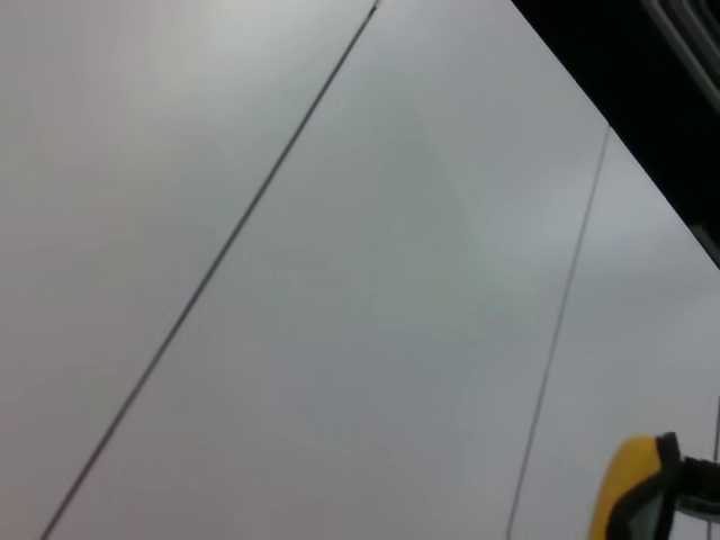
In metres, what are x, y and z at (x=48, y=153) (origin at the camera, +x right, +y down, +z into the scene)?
(-0.211, -0.084, 0.481)

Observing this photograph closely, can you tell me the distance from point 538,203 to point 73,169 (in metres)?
0.543

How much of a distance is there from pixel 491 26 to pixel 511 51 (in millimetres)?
42

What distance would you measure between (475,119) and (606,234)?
0.855 ft

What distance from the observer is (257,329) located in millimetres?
547

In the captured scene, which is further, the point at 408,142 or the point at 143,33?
the point at 408,142

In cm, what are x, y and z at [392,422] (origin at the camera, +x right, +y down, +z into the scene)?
(3.5, 13.2, 60.8)

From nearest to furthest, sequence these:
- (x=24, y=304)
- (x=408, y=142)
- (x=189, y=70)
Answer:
(x=24, y=304)
(x=189, y=70)
(x=408, y=142)

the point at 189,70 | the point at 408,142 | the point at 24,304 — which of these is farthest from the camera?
the point at 408,142

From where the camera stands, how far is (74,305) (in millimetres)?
466

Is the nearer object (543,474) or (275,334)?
(275,334)

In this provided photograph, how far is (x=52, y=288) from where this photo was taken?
0.460 metres

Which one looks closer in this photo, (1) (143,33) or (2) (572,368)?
(1) (143,33)

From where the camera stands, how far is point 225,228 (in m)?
0.552

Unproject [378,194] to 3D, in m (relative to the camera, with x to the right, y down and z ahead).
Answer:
(0.025, -0.078, 0.667)

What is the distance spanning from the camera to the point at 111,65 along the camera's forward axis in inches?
20.73

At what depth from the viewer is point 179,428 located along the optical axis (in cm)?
48.9

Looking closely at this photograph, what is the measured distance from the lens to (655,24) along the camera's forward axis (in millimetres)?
2063

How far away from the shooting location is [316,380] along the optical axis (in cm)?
57.0

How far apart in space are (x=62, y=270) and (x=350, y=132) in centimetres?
30.8

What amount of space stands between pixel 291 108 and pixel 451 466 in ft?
1.187

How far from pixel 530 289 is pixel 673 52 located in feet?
5.547

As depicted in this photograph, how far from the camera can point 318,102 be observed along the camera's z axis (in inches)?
25.49
